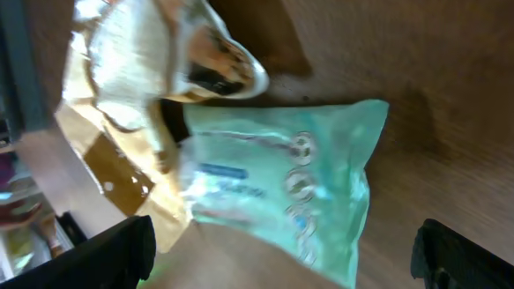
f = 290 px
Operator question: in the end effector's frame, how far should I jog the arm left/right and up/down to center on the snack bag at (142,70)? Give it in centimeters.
Left by 7.8 centimeters, up by 3.5 centimeters
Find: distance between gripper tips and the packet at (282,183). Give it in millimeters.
Approx. 32 millimeters
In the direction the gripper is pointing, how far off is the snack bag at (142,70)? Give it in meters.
Approx. 0.088 meters
